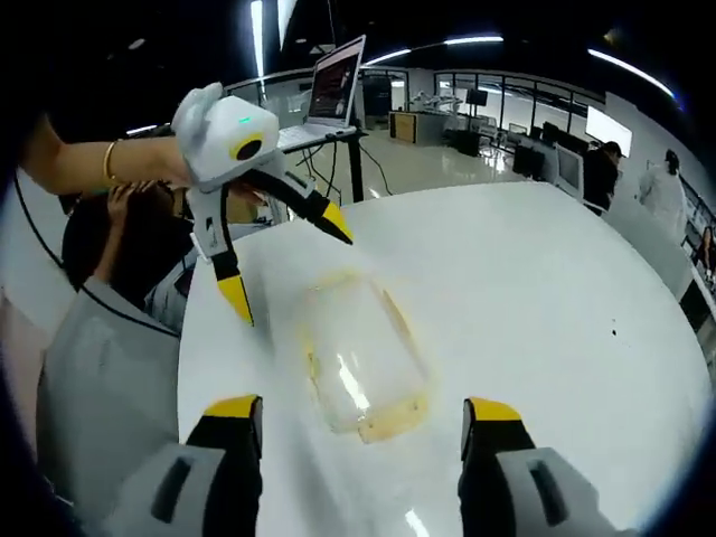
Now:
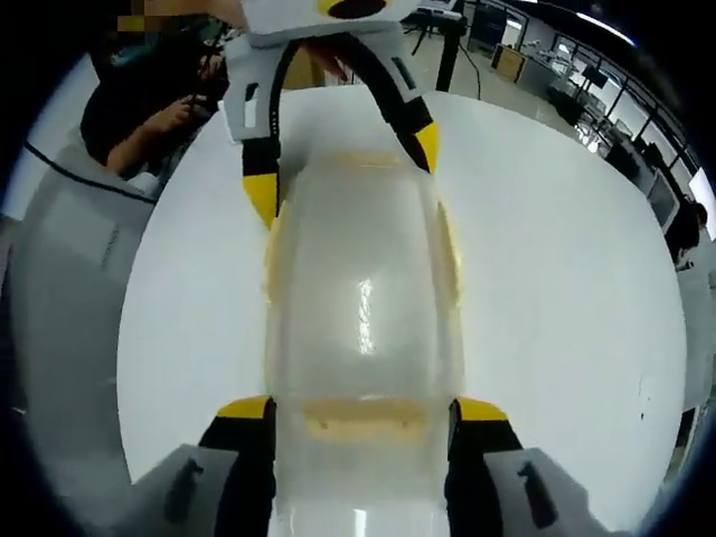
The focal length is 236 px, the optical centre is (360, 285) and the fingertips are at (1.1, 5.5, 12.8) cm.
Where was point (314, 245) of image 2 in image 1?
[323, 345]
